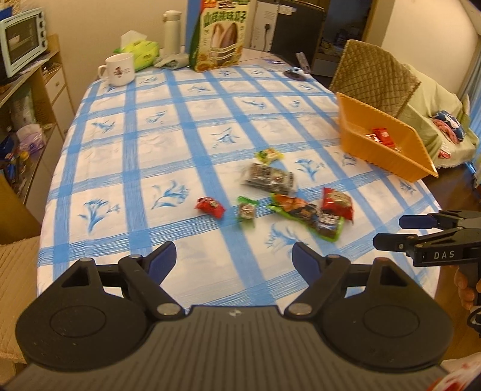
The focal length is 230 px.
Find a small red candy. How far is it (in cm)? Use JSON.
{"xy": [206, 204], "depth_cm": 28.6}
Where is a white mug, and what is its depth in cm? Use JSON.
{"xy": [117, 71], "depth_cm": 48.6}
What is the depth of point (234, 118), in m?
0.458
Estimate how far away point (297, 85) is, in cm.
64.8
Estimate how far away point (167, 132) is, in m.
0.404
